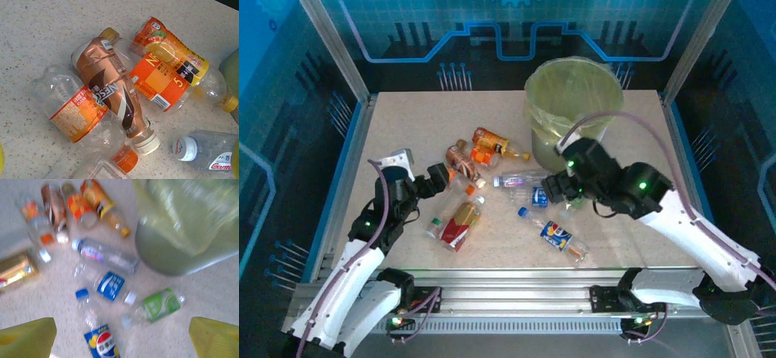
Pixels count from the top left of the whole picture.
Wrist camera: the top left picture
### Homework: given the wrist camera view, must the robot's hand move up or down to point directly at the orange cap seen at [126, 159]? Reply in plain English.
Pointing the TCP at the orange cap seen at [126, 159] means moving it in the image down.

### The orange cap seen at [126, 159]: still ahead of the fingertips after they advance 3 inches in the direction they face? True or false?
true

### Can you tell how far the brown bottle seen at [113, 83] is from the camera? Reply in plain English.
The estimated depth of the brown bottle seen at [113, 83] from the camera is 11.5 inches.

